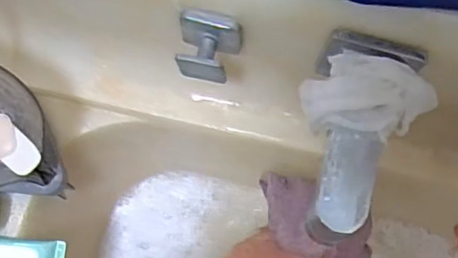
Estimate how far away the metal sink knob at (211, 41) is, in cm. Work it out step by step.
Opposite edges: (208, 10), (208, 81)
Actual size ≈ 5.0 cm
Size in the image = 81 - 10 = 71 px
Focal length ≈ 550 px
Depth = focal length × actual size / size in the image = 550 × 5.0 / 71 = 38.7 cm
